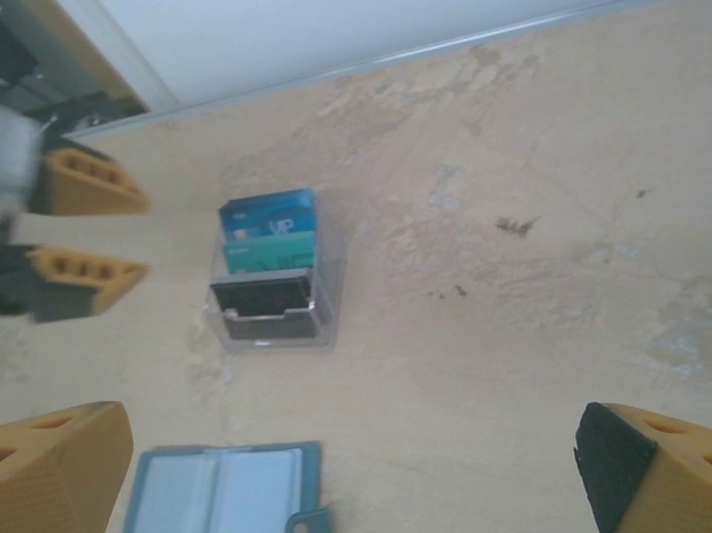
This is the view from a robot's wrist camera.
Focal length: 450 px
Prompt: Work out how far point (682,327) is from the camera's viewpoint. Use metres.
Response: Roughly 0.302 metres from the viewpoint.

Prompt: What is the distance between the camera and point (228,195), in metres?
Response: Around 0.536 metres.

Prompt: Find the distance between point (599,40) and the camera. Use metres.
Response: Approximately 0.468 metres.

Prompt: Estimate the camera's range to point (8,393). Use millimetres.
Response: Around 484 millimetres.

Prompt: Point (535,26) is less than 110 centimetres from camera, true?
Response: yep

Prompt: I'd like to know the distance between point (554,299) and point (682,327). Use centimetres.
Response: 8.0 centimetres or so.

